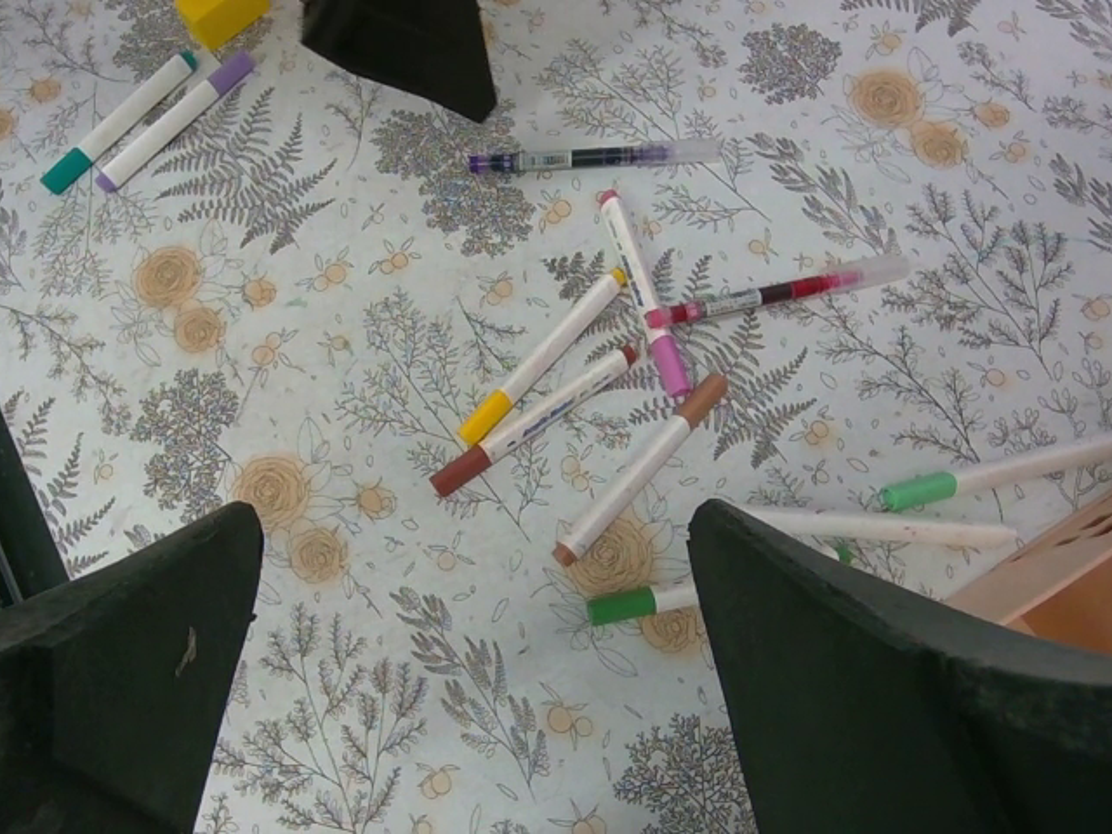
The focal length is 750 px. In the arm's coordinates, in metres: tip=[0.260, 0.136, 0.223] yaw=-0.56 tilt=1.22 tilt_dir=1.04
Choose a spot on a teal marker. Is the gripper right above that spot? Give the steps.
Teal marker: pixel (933, 487)
Spot straight below the gripper: (515, 622)
Gap right in the image ≈ 0.198 m
Gap up in the image ≈ 0.059 m
Image right, in the arm's axes = (cos(yaw), sin(yaw)) = (cos(-0.56), sin(-0.56)) = (0.847, -0.531)
Image up, in the arm's axes = (-sin(yaw), cos(yaw)) = (0.531, 0.847)
Move = gap right · image right + gap up · image up = 0.198 · (0.847, -0.531) + 0.059 · (0.531, 0.847) = (0.199, -0.055) m
New position = tip + move = (0.260, 0.136) + (0.199, -0.055) = (0.459, 0.081) m
Length of the move = √(0.199² + (-0.055)²) = 0.206 m
Lined up (within 0.02 m)? 0.206 ≥ 0.02, so no
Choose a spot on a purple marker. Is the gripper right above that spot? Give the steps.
Purple marker: pixel (207, 94)
Spot straight below the gripper: (515, 622)
Gap right in the image ≈ -0.184 m
Gap up in the image ≈ 0.316 m
Image right, in the arm's axes = (cos(yaw), sin(yaw)) = (cos(-0.56), sin(-0.56)) = (0.847, -0.531)
Image up, in the arm's axes = (-sin(yaw), cos(yaw)) = (0.531, 0.847)
Move = gap right · image right + gap up · image up = -0.184 · (0.847, -0.531) + 0.316 · (0.531, 0.847) = (0.012, 0.365) m
New position = tip + move = (0.260, 0.136) + (0.012, 0.365) = (0.272, 0.501) m
Length of the move = √(0.012² + 0.365²) = 0.365 m
Lined up (within 0.02 m)? 0.365 ≥ 0.02, so no
